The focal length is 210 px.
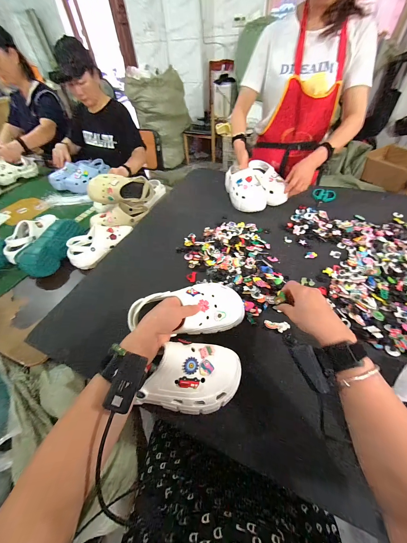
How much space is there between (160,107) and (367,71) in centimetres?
201.8

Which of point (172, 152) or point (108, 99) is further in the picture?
point (172, 152)

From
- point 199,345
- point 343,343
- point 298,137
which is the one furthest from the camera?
point 298,137

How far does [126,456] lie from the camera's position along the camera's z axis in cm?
52.5

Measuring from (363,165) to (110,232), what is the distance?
2.335m

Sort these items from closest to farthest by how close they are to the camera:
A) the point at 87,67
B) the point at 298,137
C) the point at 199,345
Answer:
the point at 199,345 < the point at 298,137 < the point at 87,67

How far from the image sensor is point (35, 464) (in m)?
0.245

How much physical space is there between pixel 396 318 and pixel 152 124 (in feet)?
8.502

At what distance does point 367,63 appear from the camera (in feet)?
2.177

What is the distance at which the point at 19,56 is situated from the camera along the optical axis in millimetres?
1191

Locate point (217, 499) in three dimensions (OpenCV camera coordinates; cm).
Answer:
(2.4, 39.7, 36.0)

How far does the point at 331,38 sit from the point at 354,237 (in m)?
0.621

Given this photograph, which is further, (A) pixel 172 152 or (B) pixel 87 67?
(A) pixel 172 152

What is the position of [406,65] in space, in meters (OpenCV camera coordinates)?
(1.645, -1.673, 1.675)

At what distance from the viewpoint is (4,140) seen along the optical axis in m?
1.345

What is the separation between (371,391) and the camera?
27.7cm

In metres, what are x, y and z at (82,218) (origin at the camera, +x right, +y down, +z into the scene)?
(-0.607, -0.266, 1.032)

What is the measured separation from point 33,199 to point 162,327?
115.6cm

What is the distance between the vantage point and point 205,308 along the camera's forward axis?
41.4 centimetres

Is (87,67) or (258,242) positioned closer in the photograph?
(258,242)

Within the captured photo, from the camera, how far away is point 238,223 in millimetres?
733

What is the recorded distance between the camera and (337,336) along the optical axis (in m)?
0.310
